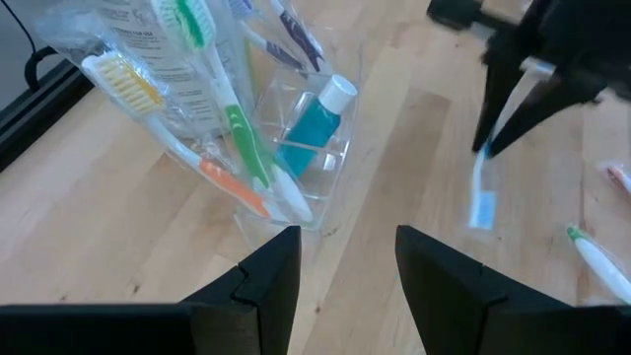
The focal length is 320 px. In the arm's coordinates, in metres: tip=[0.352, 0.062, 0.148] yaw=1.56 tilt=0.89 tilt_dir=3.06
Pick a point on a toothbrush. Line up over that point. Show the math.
Toothbrush: pixel (609, 274)
Where the gripper would land: (316, 310)
Gap right in the image ≈ 0.234 m
Gap up in the image ≈ 0.026 m
Image right, in the arm's axes = (cos(yaw), sin(yaw)) = (cos(1.56), sin(1.56)) = (0.011, 1.000)
Image up, in the arm's axes = (-sin(yaw), cos(yaw)) = (-1.000, 0.011)
Move = gap right × image right + gap up × image up = 0.234 × (0.011, 1.000) + 0.026 × (-1.000, 0.011) = (-0.023, 0.234) m
Target = tip + move = (0.352, 0.062) + (-0.023, 0.234) = (0.329, 0.296) m
Distance to move = √((-0.023)² + 0.234²) = 0.235 m
Already lined up (within 0.02 m)? 0.235 ≥ 0.02, so no
